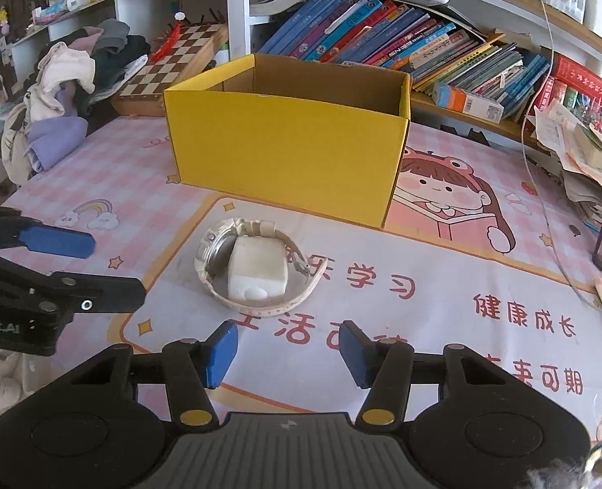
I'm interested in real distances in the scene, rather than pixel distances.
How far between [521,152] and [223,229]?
2.002 ft

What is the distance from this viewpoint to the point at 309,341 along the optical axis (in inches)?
8.46

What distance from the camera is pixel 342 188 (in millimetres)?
285

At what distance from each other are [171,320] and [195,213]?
12.9cm

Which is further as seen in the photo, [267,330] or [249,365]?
[267,330]

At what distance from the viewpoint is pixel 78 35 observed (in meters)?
0.485

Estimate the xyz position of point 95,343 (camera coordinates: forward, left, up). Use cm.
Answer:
(19.6, 16.0, -7.7)

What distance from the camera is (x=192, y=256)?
26.7cm

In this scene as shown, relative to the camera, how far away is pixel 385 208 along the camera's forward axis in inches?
11.26

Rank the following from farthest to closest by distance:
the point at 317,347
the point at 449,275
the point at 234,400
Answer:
the point at 449,275
the point at 317,347
the point at 234,400

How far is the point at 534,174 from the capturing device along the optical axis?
445mm

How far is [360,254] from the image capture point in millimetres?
279

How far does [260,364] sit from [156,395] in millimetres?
76

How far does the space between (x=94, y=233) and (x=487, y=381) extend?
0.352 m

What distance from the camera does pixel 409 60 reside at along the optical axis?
0.534m

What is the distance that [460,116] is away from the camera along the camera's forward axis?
0.511m

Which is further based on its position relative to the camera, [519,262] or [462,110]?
[462,110]

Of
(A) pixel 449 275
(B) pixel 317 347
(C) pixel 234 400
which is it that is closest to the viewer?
(C) pixel 234 400

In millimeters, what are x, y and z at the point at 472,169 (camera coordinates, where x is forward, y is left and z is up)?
(423, -268, 119)

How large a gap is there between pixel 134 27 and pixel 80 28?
365mm

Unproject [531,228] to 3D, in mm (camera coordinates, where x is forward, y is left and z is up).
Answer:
(329, -307, 23)

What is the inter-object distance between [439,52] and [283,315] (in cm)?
60.1

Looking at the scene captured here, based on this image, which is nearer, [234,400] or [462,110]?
[234,400]
